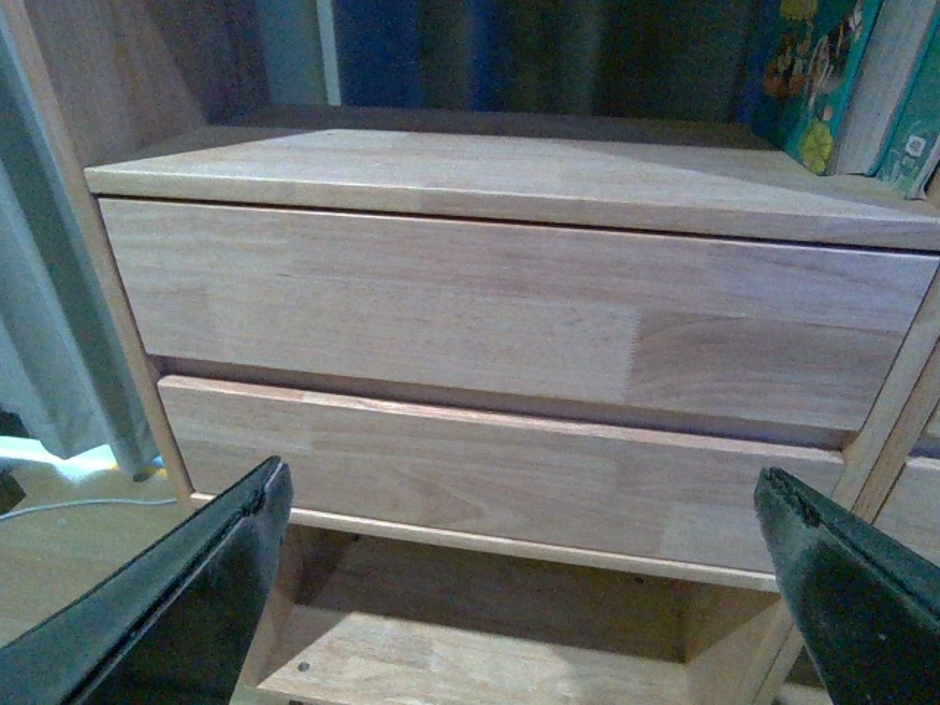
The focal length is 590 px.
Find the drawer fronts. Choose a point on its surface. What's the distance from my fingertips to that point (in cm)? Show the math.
Where the fingertips would meet: at (521, 482), depth ≈ 10.2 cm
Drawer fronts: at (500, 315), depth ≈ 39.9 cm
Ahead = object depth − fingertip depth = 39.9 − 10.2 = 29.7 cm
Right of the fingertips ≈ 1.2 cm
Down from the fingertips ≈ -5.1 cm
Distance = √(ahead² + right² + down²) = √(29.7² + 1.2² + (-5.1)²) = 30.2 cm
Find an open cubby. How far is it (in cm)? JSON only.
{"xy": [470, 633], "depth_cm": 78.8}
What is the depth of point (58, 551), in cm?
99.3
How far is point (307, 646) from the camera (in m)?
0.769
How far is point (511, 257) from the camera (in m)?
0.377
